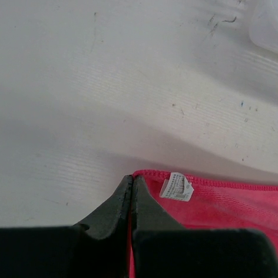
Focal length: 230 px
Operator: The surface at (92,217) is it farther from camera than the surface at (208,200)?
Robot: No
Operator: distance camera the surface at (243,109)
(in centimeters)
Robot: 25.2 centimeters
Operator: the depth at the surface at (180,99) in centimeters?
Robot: 24.8 centimeters
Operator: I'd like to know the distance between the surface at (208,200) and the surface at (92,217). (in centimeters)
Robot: 19.7 centimeters
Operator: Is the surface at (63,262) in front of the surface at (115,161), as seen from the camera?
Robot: Yes
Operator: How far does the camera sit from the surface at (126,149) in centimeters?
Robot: 25.0 centimeters
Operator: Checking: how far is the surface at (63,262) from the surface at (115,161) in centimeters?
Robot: 22.1 centimeters
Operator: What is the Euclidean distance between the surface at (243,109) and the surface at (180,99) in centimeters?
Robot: 7.3 centimeters
